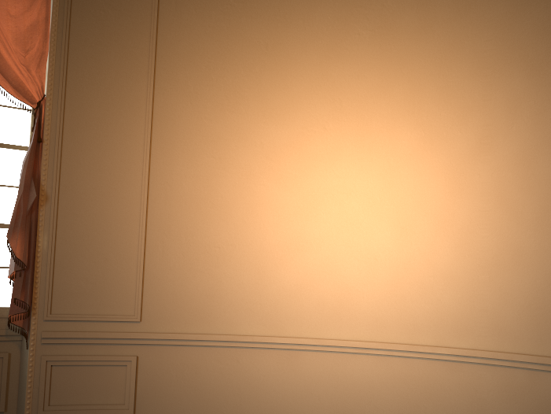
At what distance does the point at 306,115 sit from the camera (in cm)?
560

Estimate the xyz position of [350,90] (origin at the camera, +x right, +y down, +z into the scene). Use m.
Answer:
(0.60, -0.91, 5.49)

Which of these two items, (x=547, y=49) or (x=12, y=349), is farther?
(x=12, y=349)

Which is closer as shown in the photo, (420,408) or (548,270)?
(548,270)

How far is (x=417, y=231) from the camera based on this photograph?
5.10 meters

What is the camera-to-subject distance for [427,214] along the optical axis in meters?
5.07

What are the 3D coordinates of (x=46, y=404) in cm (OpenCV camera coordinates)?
(-170, 148, 540)

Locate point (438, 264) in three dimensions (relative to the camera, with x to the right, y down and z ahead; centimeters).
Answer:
(119, 42, 497)

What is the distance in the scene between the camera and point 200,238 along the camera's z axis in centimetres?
564

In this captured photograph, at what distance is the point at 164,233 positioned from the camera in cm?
566

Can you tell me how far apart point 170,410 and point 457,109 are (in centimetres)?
318

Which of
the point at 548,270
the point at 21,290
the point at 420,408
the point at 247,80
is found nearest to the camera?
the point at 548,270

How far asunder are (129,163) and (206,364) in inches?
66.9

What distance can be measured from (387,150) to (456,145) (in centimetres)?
56

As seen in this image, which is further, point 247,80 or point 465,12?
point 247,80

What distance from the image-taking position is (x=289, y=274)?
5489mm

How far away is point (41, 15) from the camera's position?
569cm

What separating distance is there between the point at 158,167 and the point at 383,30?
208cm

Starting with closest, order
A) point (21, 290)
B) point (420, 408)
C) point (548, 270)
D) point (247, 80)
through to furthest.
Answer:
point (548, 270), point (420, 408), point (21, 290), point (247, 80)

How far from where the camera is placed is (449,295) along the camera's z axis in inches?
193

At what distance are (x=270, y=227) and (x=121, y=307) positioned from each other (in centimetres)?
131

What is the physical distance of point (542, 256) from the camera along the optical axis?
4437 millimetres

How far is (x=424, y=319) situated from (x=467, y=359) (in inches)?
17.3
